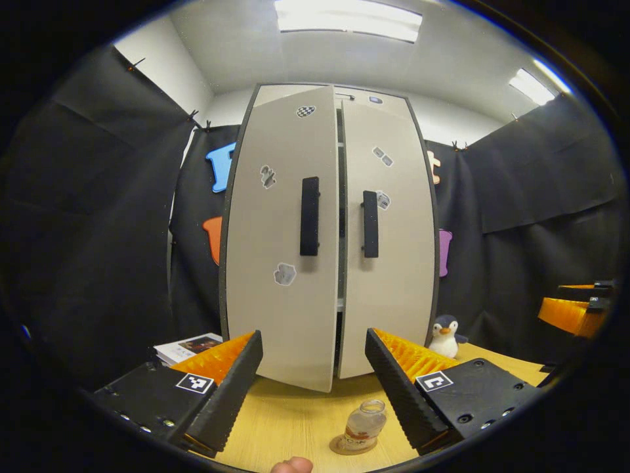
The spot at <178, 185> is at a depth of 99.8 centimetres.
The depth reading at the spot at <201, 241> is 97.7 centimetres.
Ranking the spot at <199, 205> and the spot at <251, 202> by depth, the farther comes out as the spot at <199, 205>.
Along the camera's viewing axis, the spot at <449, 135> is 100.7 centimetres out.
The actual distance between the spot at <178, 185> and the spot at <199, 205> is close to 21.6 centimetres.
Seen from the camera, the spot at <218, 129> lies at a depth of 112.8 centimetres.
